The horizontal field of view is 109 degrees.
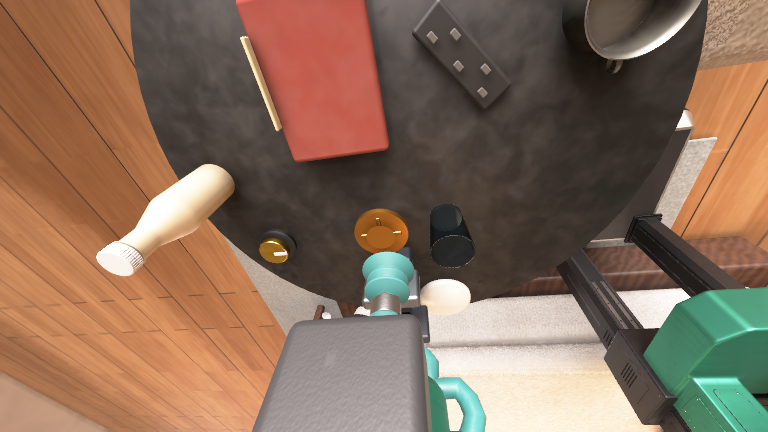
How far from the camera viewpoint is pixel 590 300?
35.27 inches

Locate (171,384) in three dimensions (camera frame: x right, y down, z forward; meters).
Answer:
(-2.277, 1.806, 2.957)

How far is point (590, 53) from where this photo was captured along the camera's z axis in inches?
14.34

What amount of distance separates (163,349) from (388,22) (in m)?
3.32

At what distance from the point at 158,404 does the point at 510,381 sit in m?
4.15

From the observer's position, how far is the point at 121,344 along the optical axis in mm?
2532

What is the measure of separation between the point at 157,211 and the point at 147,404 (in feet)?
14.79

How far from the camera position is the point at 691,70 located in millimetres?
368

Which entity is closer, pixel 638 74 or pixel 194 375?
pixel 638 74

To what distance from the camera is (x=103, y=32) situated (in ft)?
3.61

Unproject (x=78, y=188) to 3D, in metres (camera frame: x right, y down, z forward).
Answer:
(-1.716, -0.154, 1.550)

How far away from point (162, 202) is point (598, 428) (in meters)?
2.14

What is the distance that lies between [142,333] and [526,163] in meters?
3.23

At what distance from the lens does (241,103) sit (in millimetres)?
431

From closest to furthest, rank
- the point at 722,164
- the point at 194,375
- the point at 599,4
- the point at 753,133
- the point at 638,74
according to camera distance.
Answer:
the point at 599,4, the point at 638,74, the point at 753,133, the point at 722,164, the point at 194,375

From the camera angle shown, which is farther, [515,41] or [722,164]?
[722,164]

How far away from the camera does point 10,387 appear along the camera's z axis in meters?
3.12

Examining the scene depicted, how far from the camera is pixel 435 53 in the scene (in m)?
0.37

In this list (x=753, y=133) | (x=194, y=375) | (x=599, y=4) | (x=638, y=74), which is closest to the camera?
(x=599, y=4)

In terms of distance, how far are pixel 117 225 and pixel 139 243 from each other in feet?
6.18

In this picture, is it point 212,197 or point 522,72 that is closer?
point 522,72

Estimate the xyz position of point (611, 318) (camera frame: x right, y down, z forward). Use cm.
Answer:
(67.2, 30.3, 81.6)

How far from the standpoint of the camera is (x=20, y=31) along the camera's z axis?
3.667 feet
